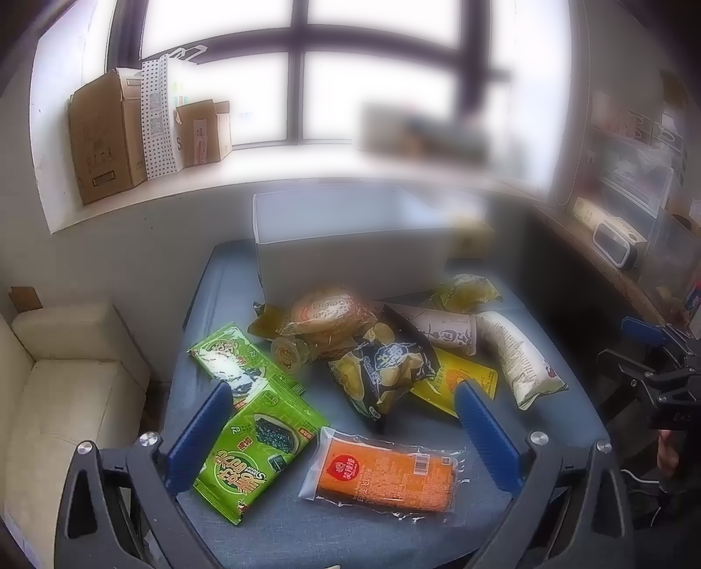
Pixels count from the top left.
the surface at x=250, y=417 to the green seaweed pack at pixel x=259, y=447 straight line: 32 mm
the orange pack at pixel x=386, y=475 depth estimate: 209 mm
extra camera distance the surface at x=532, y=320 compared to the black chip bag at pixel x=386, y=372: 139 mm
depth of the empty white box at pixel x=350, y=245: 339 mm
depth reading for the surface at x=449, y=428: 261 mm
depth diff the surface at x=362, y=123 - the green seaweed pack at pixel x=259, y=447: 522 mm
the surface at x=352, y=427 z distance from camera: 261 mm
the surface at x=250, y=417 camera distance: 237 mm
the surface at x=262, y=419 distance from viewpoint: 240 mm
